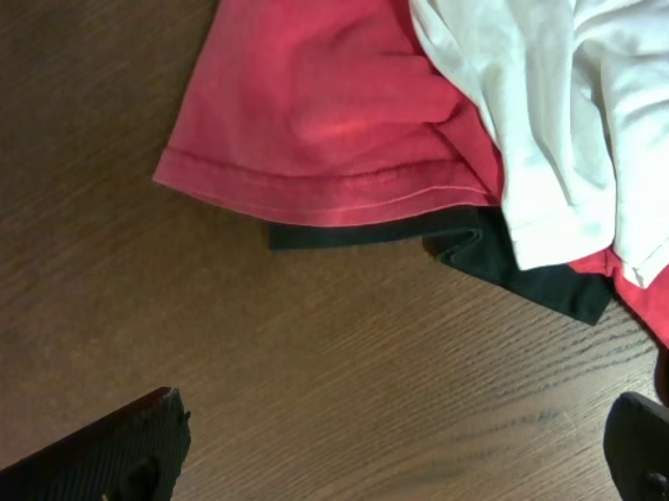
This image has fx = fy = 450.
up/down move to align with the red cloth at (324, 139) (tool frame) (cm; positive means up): +3.3
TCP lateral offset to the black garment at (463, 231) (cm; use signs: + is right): +2.8
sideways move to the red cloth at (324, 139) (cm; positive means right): -3.2
